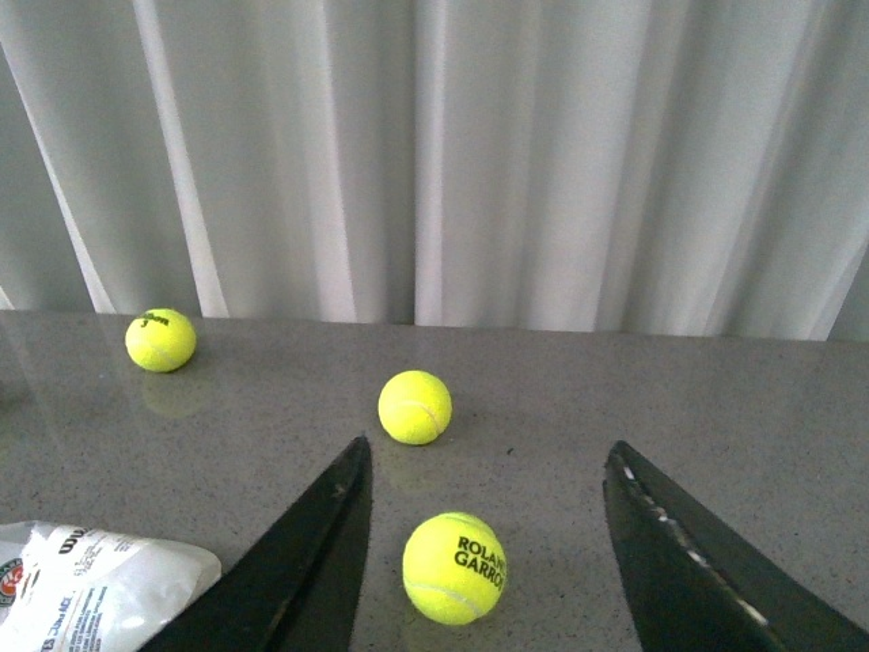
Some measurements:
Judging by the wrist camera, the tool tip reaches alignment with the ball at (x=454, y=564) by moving down.
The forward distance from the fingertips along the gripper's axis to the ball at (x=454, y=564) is 13.9 centimetres.
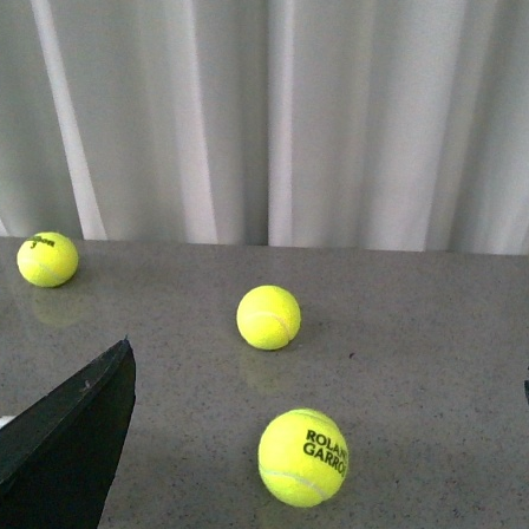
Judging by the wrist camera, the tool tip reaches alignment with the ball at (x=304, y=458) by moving down.
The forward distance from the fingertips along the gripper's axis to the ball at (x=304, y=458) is 13.6 centimetres.
